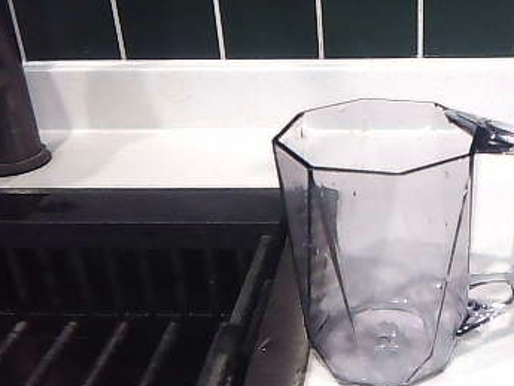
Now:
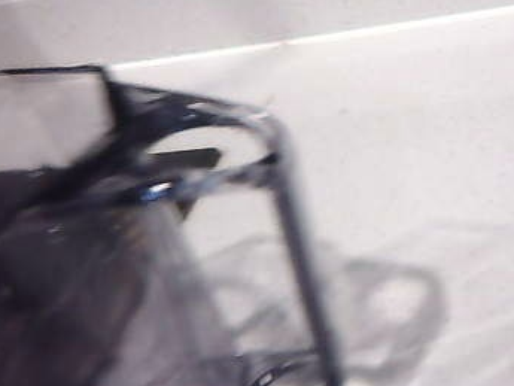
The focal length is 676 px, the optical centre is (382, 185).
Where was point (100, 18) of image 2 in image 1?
[213, 93]
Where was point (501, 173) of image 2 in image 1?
out of view
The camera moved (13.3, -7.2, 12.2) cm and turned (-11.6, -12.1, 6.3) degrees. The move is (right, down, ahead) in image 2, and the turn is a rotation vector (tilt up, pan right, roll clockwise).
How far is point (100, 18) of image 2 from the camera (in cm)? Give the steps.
In image 1: (213, 93)
Lens distortion: small
With the camera's turn undone = (213, 93) rotated by (11.6, 12.1, -6.3) degrees = (338, -35)
Parallax in x = 338 - 100 = 238 px
Pixels from centre = 338 - 382 = -44 px
Depth = (focal length × move right - pixels from centre × move ahead) / parallax = (676 × 13.3 - (-44) × 12.2) / 238 = (8990.8 - (-536.8)) / 238 = 9527.6 / 238 = 40.0 cm
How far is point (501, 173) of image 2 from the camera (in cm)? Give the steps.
In image 1: out of view, so can't triangulate
Estimated depth ≈ 25.6 cm
